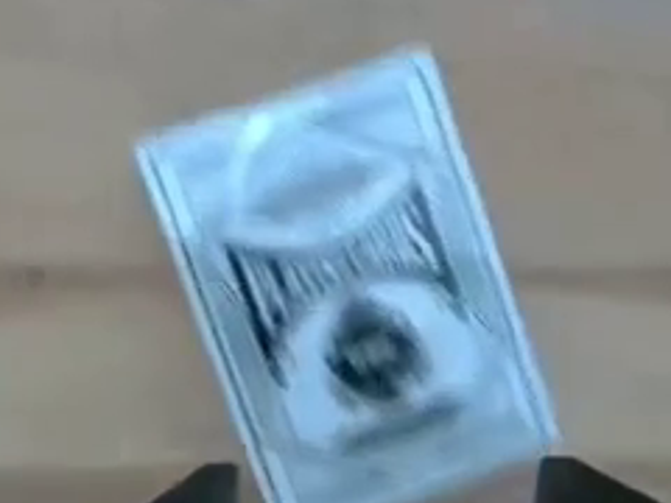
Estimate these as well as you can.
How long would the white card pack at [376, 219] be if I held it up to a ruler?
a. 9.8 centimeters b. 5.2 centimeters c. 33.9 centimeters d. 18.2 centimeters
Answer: a. 9.8 centimeters
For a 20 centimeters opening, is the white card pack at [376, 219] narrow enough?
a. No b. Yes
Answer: b. Yes
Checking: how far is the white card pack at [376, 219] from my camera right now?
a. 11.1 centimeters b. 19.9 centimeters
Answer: b. 19.9 centimeters
